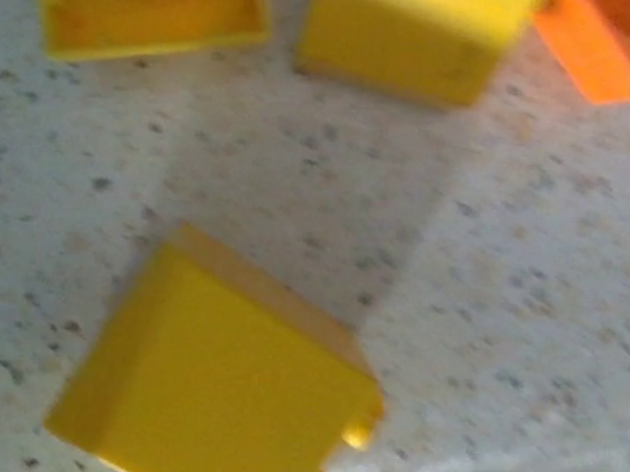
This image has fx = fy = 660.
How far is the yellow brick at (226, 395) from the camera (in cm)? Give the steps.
True size ≈ 3.8 cm
Edges: (107, 319), (327, 460)
Size in pixels = √((327 − 107)² + (460 − 319)²) = 261 px
Depth = focal length × true size ÷ size in pixels = 660 × 3.8 ÷ 261 = 9.6 cm
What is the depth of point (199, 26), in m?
0.095
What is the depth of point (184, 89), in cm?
11.6
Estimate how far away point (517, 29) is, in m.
0.098
